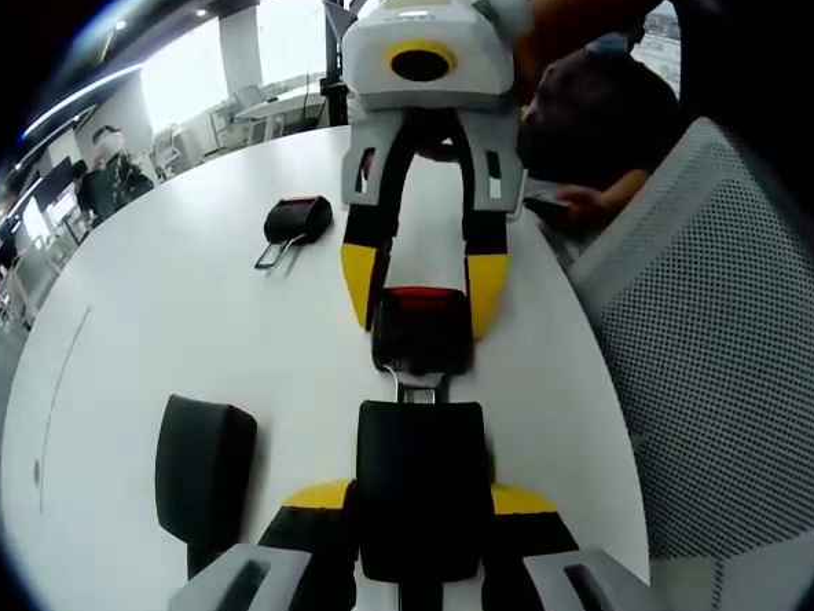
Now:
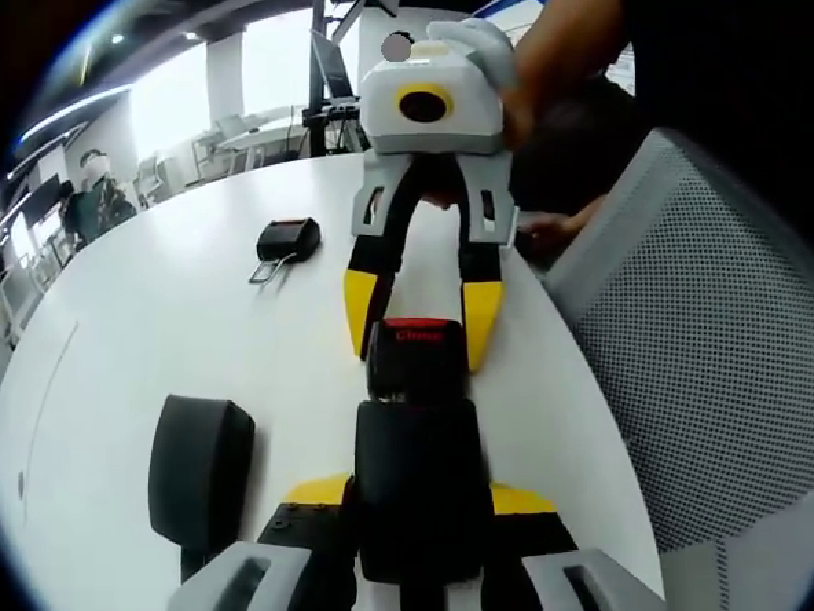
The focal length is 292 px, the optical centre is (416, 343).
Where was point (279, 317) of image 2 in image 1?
[286, 303]
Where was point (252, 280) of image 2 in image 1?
[258, 265]
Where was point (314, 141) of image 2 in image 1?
[332, 109]
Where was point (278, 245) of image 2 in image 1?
[286, 227]
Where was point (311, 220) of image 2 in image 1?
[321, 199]
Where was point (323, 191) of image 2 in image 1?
[339, 163]
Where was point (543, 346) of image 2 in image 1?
[566, 342]
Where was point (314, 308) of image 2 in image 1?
[322, 294]
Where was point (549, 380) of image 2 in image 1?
[569, 383]
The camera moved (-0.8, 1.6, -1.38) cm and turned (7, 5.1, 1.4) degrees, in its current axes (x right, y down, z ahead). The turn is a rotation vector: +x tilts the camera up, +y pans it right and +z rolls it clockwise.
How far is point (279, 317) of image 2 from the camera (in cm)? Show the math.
Same point in image 1: (286, 303)
Lens distortion: too large to triangulate
Estimated depth ≈ 19.0 cm
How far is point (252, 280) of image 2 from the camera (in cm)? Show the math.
Same point in image 1: (258, 265)
Lens distortion: too large to triangulate
Estimated depth ≈ 20.2 cm
